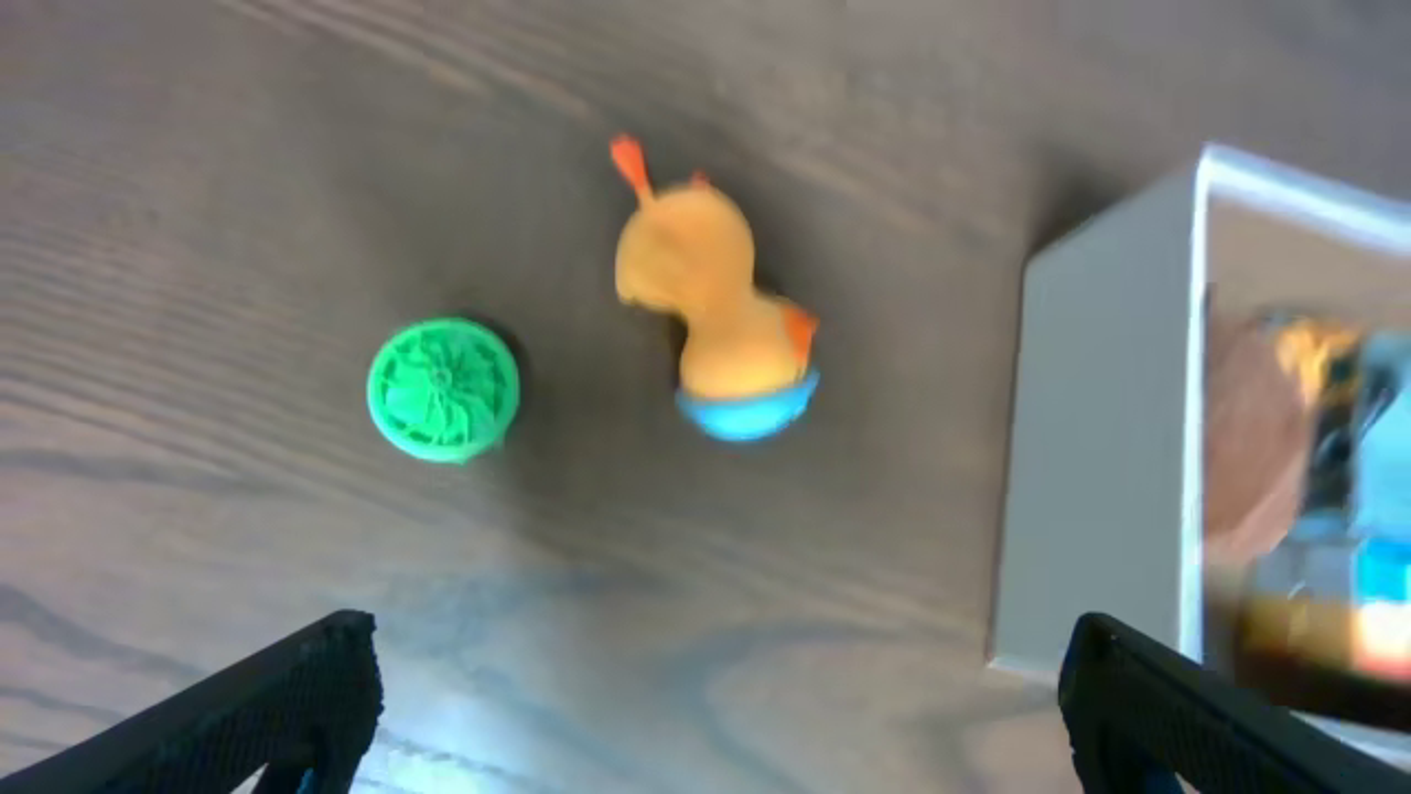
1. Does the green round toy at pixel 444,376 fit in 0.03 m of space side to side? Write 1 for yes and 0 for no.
0
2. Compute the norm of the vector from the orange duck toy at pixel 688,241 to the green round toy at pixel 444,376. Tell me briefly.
I'd say 0.099 m.
